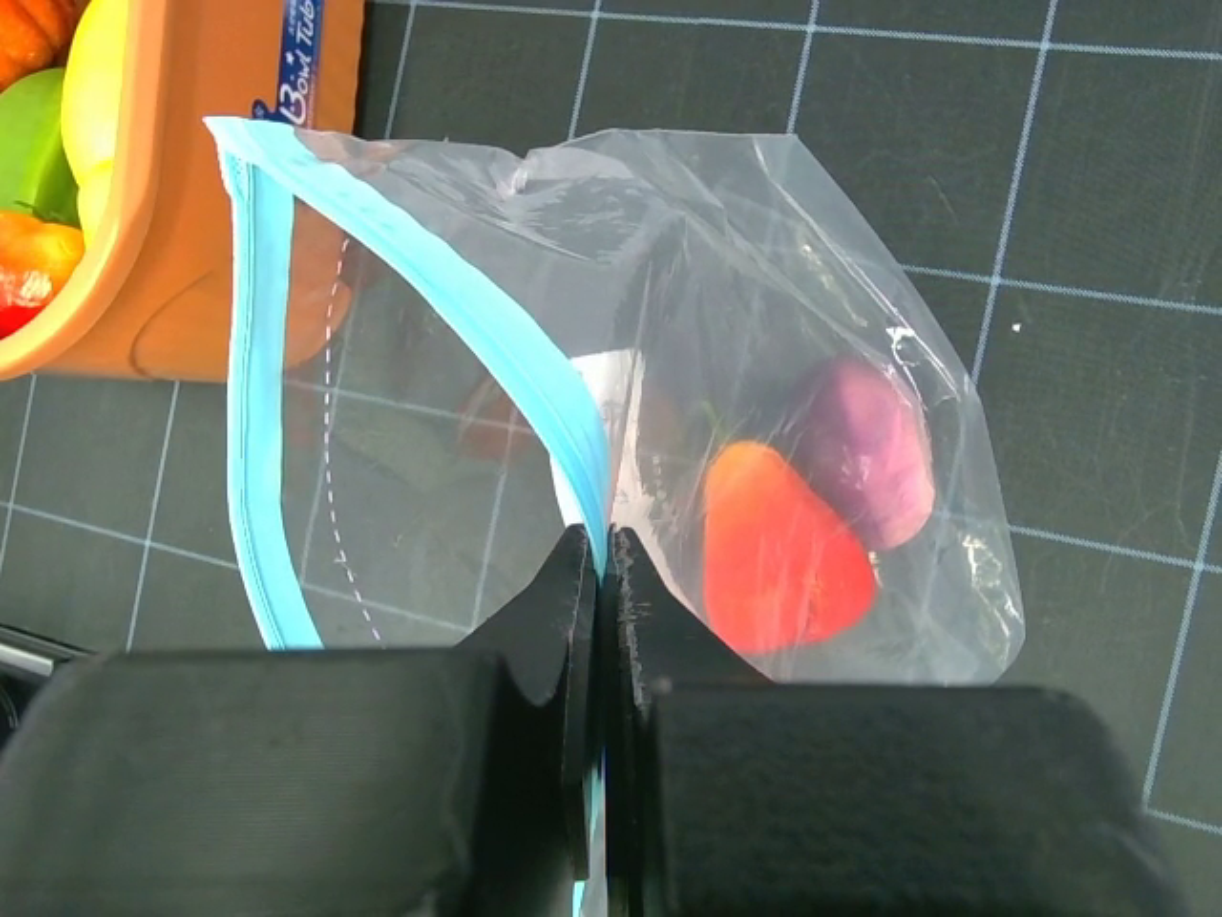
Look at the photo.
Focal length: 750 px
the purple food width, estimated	8.4 centimetres.
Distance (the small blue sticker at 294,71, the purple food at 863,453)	30.7 centimetres.
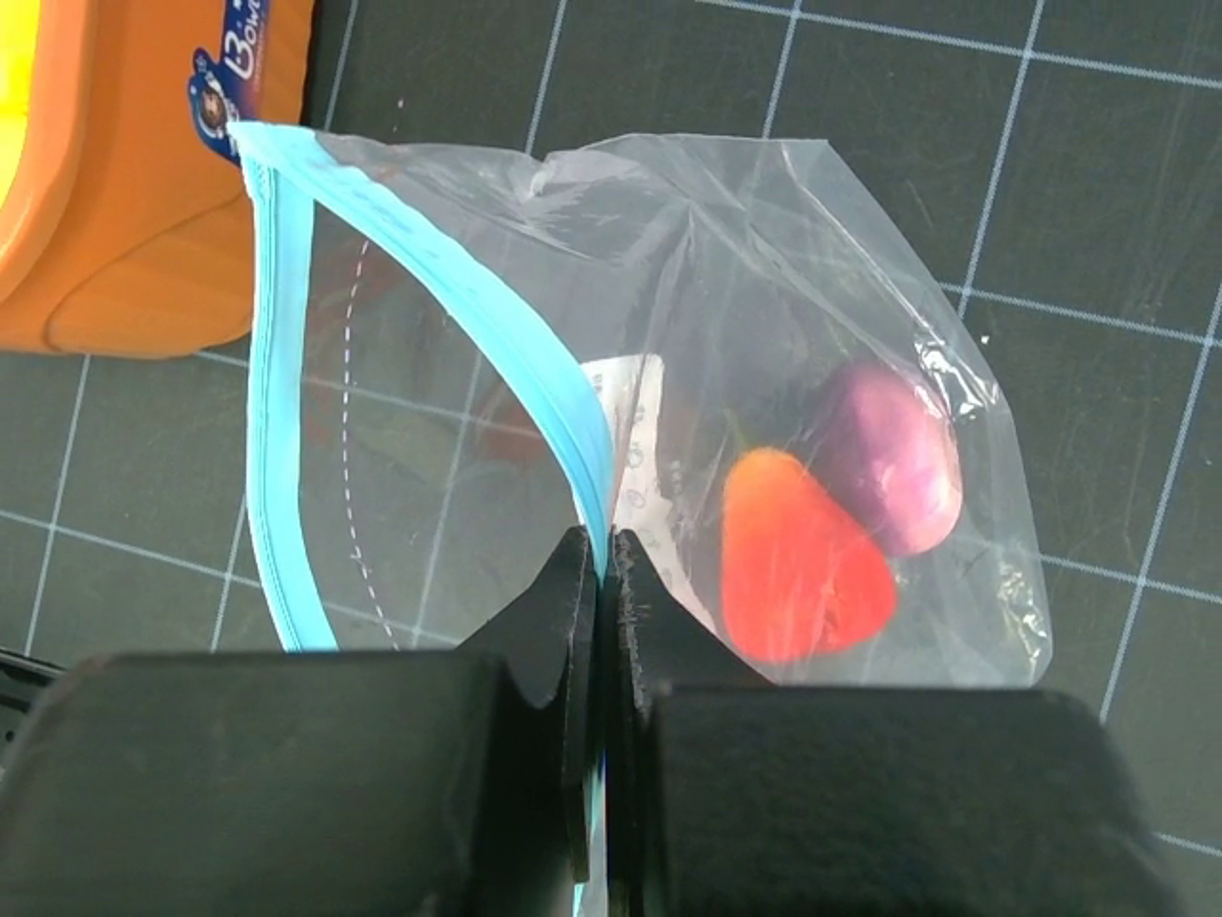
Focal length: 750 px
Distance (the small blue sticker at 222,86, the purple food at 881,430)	31.4 centimetres.
